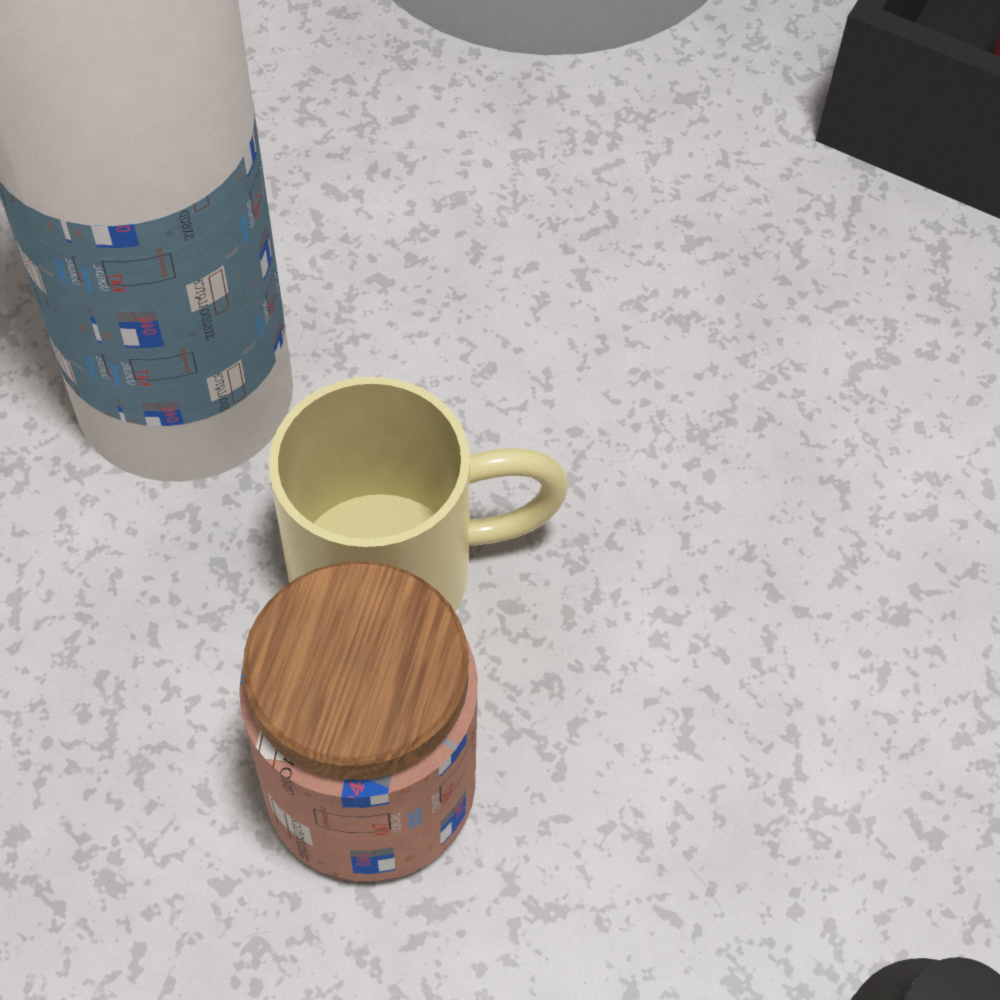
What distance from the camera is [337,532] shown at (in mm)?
659

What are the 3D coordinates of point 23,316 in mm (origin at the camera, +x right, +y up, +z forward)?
(-198, 76, 713)

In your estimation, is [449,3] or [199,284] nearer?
[199,284]

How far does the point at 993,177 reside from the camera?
0.735m

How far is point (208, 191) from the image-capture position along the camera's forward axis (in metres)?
0.547

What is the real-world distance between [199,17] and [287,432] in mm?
154

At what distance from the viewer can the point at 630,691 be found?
2.074 ft

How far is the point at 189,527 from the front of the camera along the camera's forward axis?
664 mm

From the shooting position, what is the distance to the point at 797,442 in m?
0.689

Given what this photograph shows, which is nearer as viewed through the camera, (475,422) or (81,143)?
(81,143)

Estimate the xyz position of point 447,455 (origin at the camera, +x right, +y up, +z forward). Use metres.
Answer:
(-0.019, 0.016, 0.617)

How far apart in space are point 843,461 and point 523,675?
160 millimetres

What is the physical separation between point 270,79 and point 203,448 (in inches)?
8.44

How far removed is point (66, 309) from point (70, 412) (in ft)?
0.355

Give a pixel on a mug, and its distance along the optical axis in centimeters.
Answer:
(393, 484), 66.1 centimeters

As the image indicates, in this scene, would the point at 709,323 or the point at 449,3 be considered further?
the point at 449,3

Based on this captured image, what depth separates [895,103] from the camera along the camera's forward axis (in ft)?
2.399

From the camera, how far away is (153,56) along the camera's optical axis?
1.602 ft
